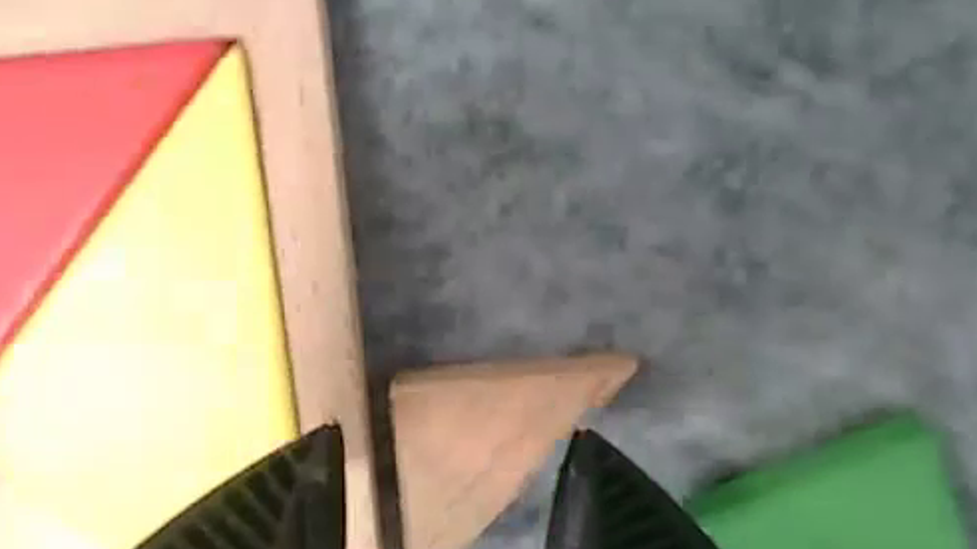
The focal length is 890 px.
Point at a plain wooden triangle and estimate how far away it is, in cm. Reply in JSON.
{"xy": [472, 426], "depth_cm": 12.5}
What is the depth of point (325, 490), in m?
0.110
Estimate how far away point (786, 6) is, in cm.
11.2
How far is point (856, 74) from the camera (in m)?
0.115
